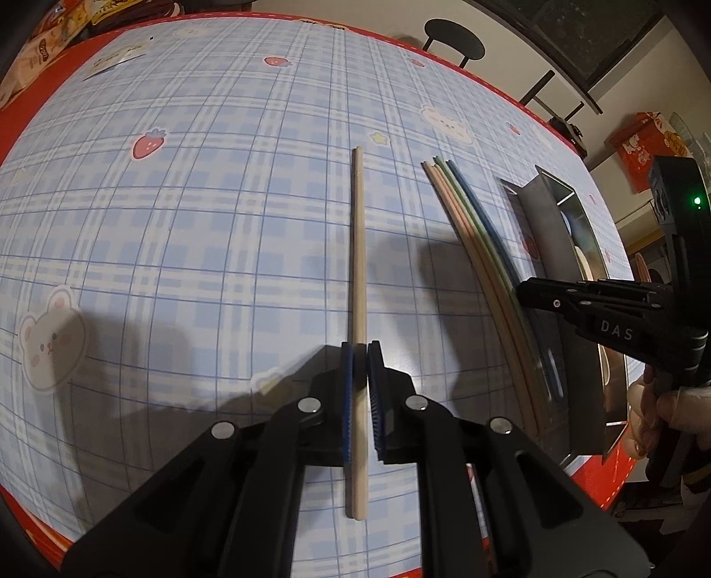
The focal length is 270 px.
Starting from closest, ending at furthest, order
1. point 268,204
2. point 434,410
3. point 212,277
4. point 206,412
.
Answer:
point 434,410 → point 206,412 → point 212,277 → point 268,204

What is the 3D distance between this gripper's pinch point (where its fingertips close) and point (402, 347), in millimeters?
27

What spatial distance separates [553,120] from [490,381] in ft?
4.886

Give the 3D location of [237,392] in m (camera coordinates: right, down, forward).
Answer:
(-0.052, 0.048, 0.107)

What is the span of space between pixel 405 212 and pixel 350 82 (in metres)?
0.165

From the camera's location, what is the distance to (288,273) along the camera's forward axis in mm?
134

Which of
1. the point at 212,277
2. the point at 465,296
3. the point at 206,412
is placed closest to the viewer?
the point at 206,412

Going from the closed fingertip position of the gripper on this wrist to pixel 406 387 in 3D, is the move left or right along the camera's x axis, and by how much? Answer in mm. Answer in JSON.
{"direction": "right", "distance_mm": 18}

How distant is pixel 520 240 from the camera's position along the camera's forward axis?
21.5 cm

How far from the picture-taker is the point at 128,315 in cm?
9.8

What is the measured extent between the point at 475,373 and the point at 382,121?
209 millimetres

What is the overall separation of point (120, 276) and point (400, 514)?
19.2 centimetres

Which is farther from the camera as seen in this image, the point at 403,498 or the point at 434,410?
the point at 403,498

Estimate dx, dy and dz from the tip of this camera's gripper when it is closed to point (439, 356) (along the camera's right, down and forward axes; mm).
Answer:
(48, 6, 16)

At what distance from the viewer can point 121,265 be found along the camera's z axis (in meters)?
0.103

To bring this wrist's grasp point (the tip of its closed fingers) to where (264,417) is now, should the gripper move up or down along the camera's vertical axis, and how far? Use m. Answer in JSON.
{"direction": "down", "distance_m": 0.024}

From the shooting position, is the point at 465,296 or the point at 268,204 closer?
the point at 268,204

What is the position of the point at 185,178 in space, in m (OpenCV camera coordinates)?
(-0.101, -0.064, 0.131)

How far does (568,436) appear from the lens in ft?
0.533

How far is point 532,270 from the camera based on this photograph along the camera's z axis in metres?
0.206

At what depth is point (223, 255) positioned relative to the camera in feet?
0.411

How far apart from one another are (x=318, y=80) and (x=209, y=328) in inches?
9.22

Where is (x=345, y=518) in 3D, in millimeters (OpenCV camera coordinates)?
(-5, 115, 99)

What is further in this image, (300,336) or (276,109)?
(276,109)

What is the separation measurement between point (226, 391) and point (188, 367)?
2.1 centimetres

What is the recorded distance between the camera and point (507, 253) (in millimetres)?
191

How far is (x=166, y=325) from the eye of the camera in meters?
0.105
